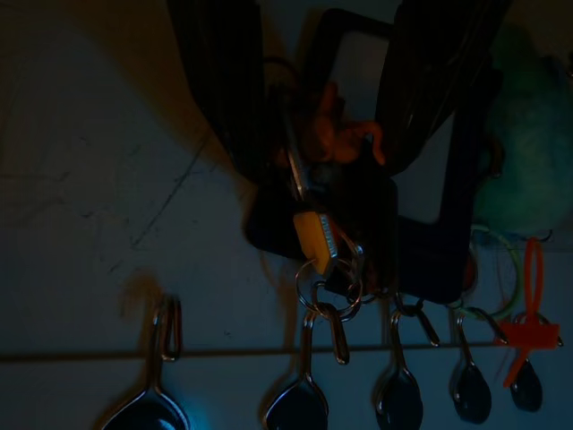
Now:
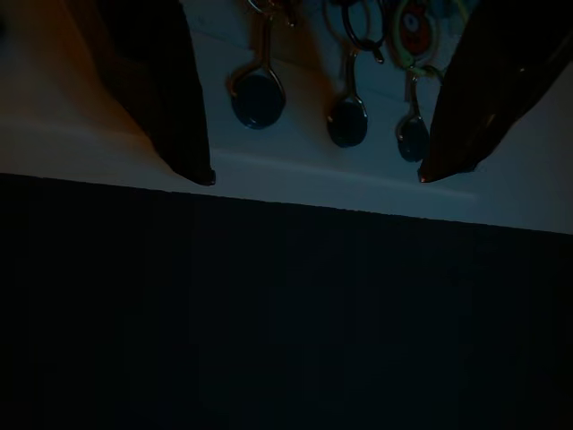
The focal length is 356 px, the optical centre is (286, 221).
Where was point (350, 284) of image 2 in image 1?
out of view
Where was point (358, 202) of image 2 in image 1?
out of view
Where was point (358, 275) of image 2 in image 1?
out of view
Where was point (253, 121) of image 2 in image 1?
out of view
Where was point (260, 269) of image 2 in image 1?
out of view
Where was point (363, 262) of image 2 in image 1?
out of view
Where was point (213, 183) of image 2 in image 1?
out of view
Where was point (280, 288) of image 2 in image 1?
out of view
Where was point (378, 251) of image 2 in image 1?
out of view
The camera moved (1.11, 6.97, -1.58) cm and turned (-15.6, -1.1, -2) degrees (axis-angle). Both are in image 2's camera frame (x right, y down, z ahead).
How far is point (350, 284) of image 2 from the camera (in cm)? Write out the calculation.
Match in image 1: out of view, so can't triangulate
Depth ≈ 14.9 cm
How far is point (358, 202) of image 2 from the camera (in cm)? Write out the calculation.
Match in image 1: out of view, so can't triangulate
Depth ≈ 15.0 cm
